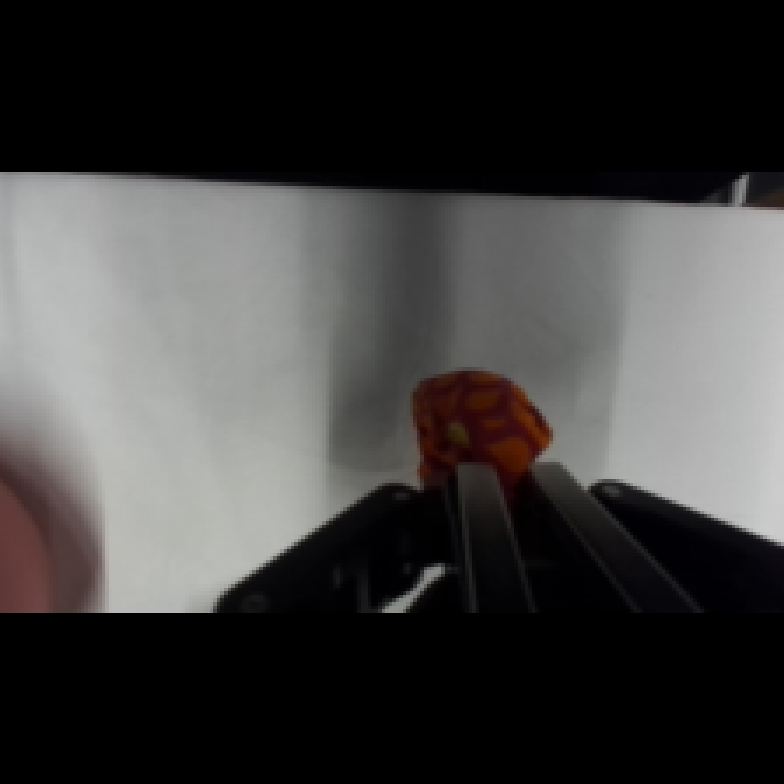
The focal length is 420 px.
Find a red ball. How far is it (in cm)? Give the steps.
Pixel: (477, 425)
Opposite edges: (418, 432), (551, 432)
Size in the image = 551 − 418 = 133 px
Real size ≈ 4.3 cm
Distance = focal length × real size ÷ size in the image = 420 × 4.3 ÷ 133 = 13.6 cm
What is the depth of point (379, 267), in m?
0.19
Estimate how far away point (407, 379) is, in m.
0.20
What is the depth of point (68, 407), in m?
0.20
